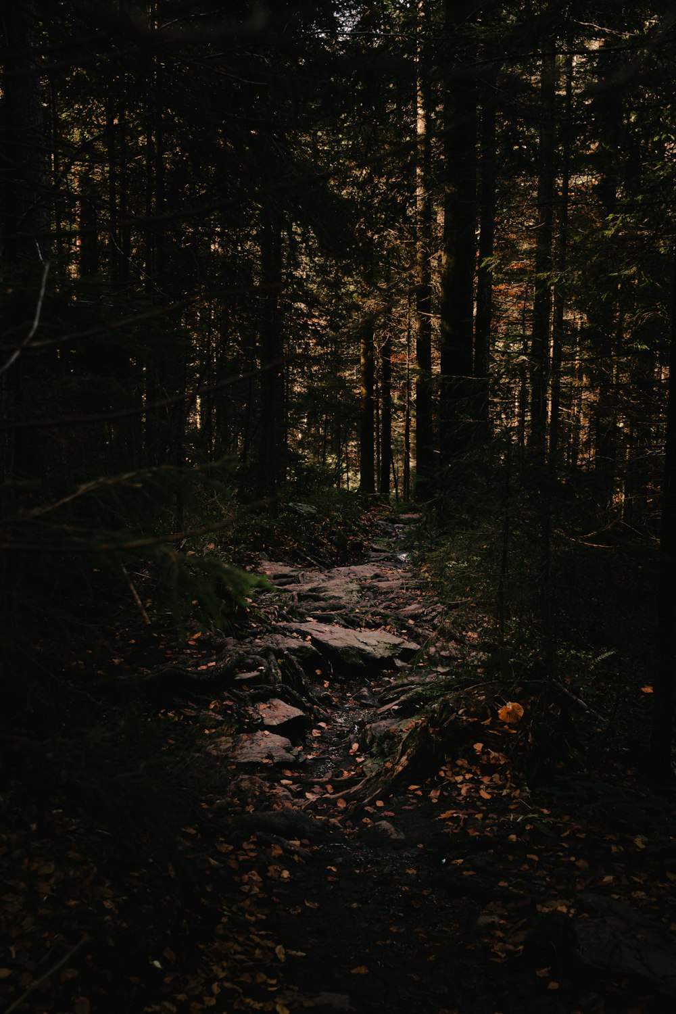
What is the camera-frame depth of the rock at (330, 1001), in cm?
348.8
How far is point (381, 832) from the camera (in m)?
5.500
